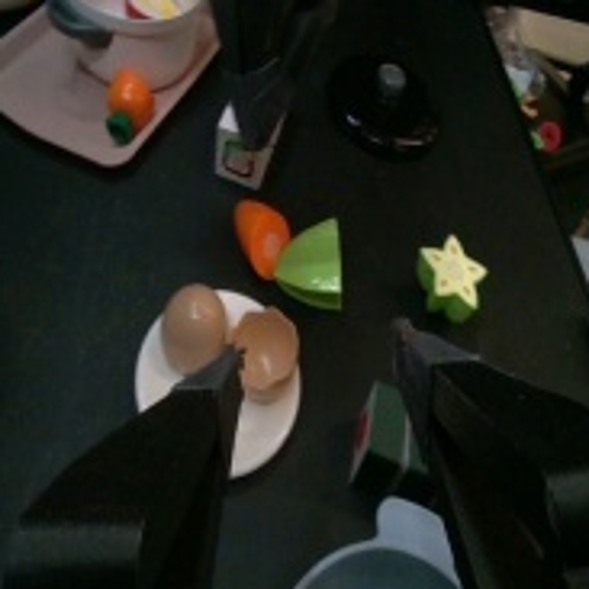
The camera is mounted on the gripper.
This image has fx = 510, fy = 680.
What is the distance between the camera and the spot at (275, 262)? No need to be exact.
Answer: 33 centimetres from the camera.
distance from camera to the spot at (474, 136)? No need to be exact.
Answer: The spot at (474, 136) sits about 45 centimetres away.
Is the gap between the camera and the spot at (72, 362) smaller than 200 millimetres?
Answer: no
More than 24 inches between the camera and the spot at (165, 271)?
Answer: no
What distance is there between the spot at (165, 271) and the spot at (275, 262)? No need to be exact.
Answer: roughly 7 centimetres
